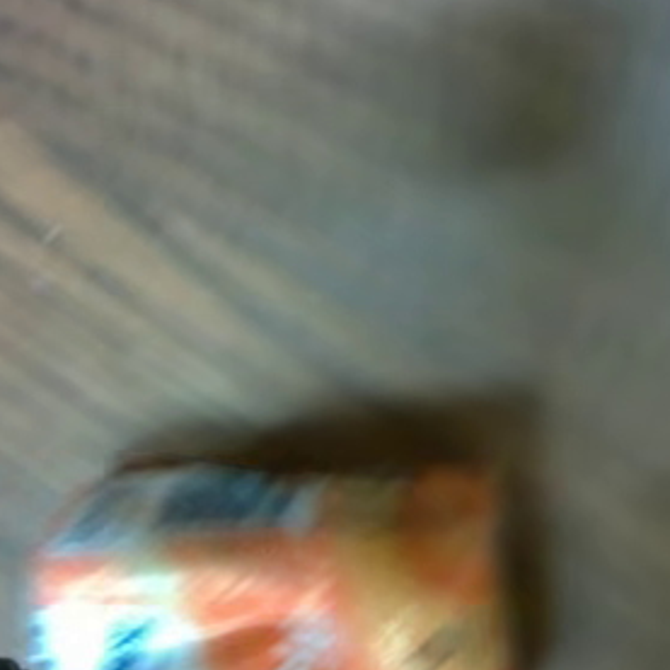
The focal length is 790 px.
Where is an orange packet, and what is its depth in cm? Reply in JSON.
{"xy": [276, 649], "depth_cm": 11.5}
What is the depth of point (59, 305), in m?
0.14
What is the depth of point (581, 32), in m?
0.11
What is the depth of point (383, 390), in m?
0.13
